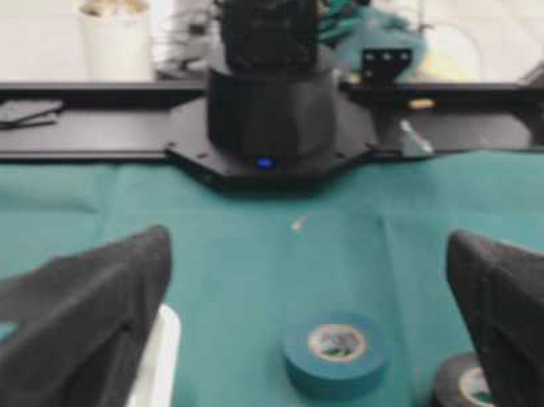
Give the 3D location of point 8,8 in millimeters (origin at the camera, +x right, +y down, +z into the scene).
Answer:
(-1114, -826, 3646)

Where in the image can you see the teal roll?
(315, 374)

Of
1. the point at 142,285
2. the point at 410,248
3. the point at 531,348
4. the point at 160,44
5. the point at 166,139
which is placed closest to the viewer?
the point at 531,348

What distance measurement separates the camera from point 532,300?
0.415 ft

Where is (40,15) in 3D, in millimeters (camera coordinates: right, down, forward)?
(-954, -778, 3555)

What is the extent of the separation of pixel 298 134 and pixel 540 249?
9.25 inches

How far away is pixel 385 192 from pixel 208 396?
11.96 inches

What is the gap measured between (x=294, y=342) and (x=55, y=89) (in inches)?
19.89

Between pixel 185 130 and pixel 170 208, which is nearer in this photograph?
pixel 170 208

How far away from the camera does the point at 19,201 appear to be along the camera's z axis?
2.516 feet

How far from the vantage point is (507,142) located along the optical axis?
870 millimetres

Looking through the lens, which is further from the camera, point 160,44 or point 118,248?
point 160,44

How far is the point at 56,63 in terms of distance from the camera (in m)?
3.087

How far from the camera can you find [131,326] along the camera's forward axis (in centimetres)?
14.7

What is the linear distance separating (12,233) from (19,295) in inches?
24.82

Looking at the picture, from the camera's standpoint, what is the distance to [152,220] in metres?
0.741

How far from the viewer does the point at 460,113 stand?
93.5 cm

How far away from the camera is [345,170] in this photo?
790 millimetres
